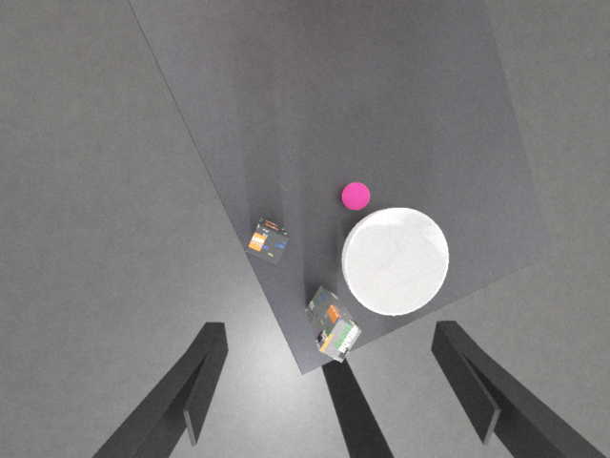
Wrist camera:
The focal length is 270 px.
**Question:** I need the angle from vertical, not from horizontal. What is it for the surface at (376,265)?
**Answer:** About 89 degrees.

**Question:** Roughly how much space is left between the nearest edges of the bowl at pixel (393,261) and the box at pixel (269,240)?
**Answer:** About 9 cm.

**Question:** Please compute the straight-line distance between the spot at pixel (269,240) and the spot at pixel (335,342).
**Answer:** About 15 cm.

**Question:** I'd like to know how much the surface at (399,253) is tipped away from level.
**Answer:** About 29 degrees.

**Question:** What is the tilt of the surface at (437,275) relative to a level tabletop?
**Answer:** About 85 degrees.

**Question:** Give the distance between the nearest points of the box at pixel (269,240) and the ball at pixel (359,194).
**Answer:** About 10 cm.

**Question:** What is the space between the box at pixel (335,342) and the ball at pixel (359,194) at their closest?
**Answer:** About 14 cm.

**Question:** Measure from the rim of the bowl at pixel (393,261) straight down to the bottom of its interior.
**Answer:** About 7 cm.

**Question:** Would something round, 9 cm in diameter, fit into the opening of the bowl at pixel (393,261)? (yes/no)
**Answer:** Yes.

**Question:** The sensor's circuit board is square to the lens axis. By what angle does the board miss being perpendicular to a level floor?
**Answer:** About 80 degrees.

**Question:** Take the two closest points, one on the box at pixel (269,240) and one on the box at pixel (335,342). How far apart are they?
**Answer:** About 10 cm.

